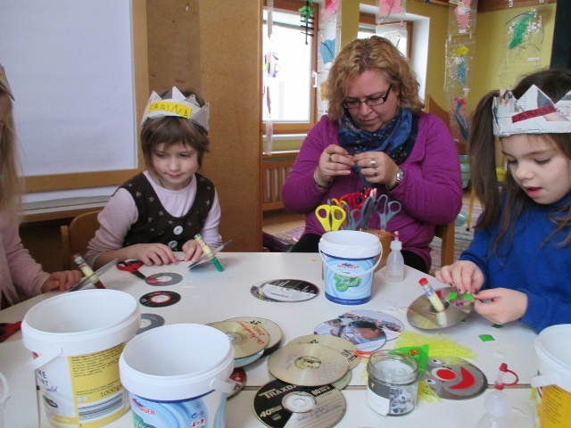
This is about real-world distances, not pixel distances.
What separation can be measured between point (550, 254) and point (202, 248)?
0.80m

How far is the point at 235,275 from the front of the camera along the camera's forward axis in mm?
1034

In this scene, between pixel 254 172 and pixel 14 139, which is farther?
pixel 254 172

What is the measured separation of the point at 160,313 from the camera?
83 cm

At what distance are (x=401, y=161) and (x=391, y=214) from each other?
0.32m

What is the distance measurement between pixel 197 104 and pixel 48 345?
103cm

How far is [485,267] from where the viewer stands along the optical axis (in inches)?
41.1

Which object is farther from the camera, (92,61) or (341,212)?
(92,61)

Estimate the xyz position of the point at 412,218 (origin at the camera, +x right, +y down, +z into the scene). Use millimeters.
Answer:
(412, 13, 1441)

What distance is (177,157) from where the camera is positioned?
1.35m

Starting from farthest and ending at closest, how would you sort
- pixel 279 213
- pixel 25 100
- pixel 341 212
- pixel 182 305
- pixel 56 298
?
pixel 279 213
pixel 25 100
pixel 341 212
pixel 182 305
pixel 56 298

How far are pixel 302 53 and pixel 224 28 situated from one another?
2.40 m

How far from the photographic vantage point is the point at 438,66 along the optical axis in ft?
17.3

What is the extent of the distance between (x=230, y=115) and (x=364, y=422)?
1.73m

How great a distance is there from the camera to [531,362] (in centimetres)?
67

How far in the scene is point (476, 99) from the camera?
5.48 metres

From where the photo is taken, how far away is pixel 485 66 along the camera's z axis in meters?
5.31

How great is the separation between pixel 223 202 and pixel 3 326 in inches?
55.7

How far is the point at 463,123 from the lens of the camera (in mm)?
4789

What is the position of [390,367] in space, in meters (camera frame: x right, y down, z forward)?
(0.13, 0.20, 0.57)

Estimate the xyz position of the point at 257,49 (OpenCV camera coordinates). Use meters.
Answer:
(-0.13, -0.77, 2.08)

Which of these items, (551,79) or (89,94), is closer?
(551,79)

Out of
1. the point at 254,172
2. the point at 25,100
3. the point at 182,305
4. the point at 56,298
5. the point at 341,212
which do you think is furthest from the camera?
the point at 254,172
